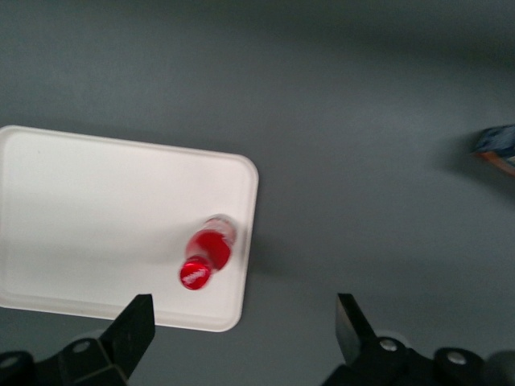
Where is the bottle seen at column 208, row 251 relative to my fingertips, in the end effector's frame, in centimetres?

Move the gripper 4.5 centimetres left, 2.5 centimetres down and 15.6 centimetres forward.

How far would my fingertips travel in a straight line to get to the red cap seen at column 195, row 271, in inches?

About 5.1 inches.

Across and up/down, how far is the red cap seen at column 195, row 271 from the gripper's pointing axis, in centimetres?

It's 4.9 centimetres left and 3.1 centimetres down.

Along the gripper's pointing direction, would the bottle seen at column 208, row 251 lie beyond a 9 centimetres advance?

yes

